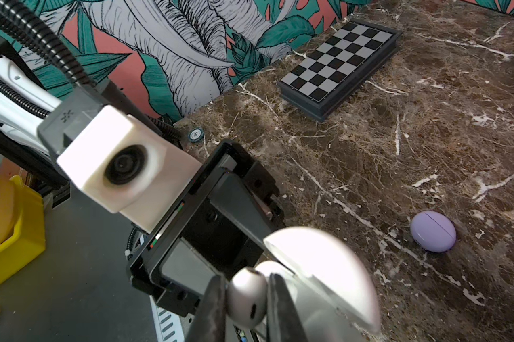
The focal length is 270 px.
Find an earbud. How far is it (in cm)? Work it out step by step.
Pixel: (247, 289)
Opposite edges: (226, 298), (266, 298)
Size in pixels = 266 − 226 = 40 px
Physical size ≈ 1.2 cm
Depth = focal length × physical size ÷ size in pixels = 270 × 1.2 ÷ 40 = 8.1 cm
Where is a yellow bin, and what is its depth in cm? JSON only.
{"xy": [2, 240], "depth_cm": 49.5}
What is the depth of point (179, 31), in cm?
60.0
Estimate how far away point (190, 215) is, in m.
0.159
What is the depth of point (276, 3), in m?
0.662
